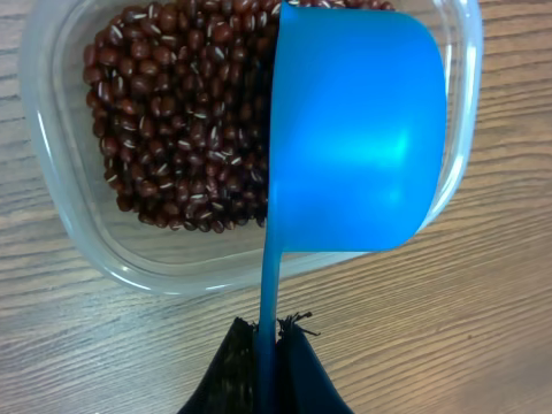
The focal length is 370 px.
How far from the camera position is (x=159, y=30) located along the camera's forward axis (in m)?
0.129

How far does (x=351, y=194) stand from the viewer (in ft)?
0.378

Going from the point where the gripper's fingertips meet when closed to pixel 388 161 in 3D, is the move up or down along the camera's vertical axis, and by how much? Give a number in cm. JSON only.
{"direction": "up", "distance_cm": 4.8}

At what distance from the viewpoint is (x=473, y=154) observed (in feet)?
0.846

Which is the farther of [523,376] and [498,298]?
[523,376]

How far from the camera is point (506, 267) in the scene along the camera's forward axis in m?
0.318

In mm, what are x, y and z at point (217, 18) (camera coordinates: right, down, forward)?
(-21, -68, 134)

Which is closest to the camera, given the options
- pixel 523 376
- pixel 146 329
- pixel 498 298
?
pixel 146 329

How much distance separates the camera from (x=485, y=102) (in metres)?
0.245

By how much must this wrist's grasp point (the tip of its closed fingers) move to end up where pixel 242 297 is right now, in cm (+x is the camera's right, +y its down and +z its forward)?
(-2.1, 2.3, 14.3)

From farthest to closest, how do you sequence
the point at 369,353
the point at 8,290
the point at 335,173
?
the point at 369,353 → the point at 8,290 → the point at 335,173

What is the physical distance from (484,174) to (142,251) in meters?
0.239

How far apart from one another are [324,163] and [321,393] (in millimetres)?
67

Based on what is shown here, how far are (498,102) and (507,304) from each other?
7.59 inches

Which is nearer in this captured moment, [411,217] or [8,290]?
[411,217]

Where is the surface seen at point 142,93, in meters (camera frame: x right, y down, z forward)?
(-0.047, -0.040, 0.132)

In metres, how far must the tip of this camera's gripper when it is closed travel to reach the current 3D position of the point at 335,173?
0.051

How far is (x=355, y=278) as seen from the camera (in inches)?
10.46

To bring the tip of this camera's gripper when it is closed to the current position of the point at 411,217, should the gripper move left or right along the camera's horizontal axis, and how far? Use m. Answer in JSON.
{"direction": "right", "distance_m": 0.045}

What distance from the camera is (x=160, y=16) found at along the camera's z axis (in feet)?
0.420

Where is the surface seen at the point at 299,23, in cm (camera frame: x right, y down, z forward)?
(0.7, -5.8, 11.7)

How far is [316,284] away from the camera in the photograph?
25.5 cm

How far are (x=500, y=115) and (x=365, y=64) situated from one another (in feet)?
0.631

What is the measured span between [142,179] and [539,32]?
0.264 m

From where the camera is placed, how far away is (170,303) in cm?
22.3

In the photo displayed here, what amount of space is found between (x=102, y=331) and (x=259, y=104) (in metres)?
0.163

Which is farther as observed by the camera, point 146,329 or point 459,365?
point 459,365
